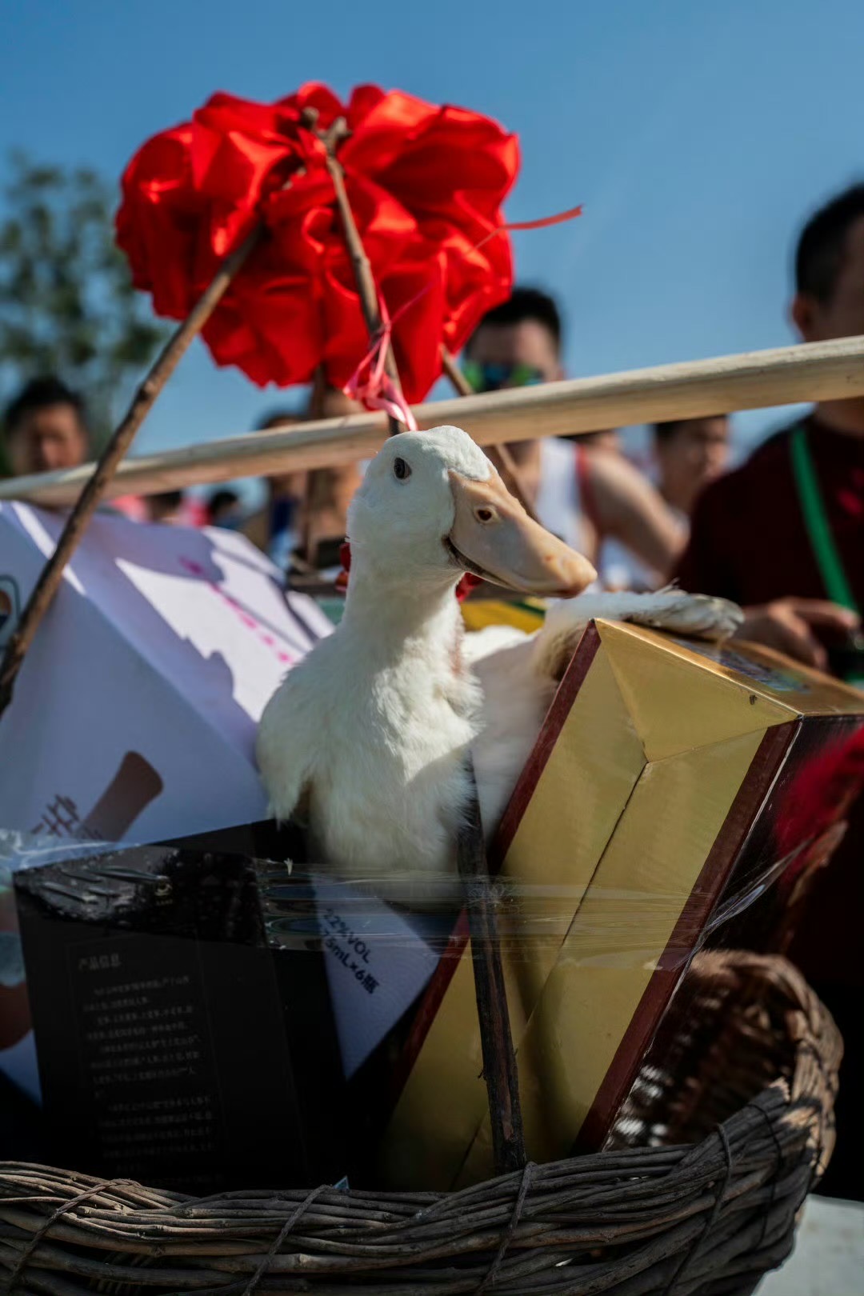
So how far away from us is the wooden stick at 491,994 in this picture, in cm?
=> 78.6
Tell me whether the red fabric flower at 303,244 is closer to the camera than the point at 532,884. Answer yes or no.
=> no
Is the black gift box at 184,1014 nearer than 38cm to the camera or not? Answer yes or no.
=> no
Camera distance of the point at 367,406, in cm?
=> 91.6
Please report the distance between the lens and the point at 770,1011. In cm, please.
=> 106.6
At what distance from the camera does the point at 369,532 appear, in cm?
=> 82.0
